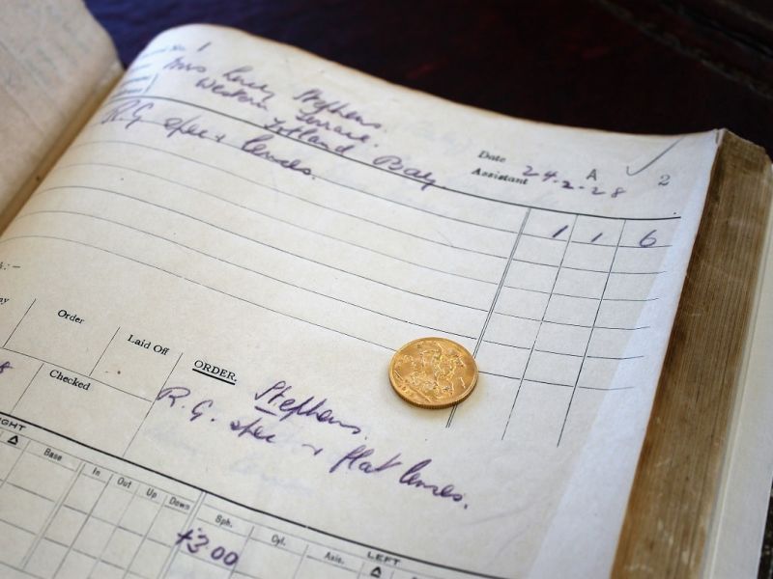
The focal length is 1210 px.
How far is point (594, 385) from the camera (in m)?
0.301
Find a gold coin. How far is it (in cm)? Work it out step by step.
Location: (433, 372)
Opposite edges: (389, 371), (476, 375)
Apparent size = √((476 − 389)² + (375 − 371)²) = 87 px
Actual size ≈ 2.2 cm
Distance from the camera = focal length × actual size / apparent size = 1210 × 2.2 / 87 = 30.6 cm
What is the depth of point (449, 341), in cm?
31.4
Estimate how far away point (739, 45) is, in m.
0.386
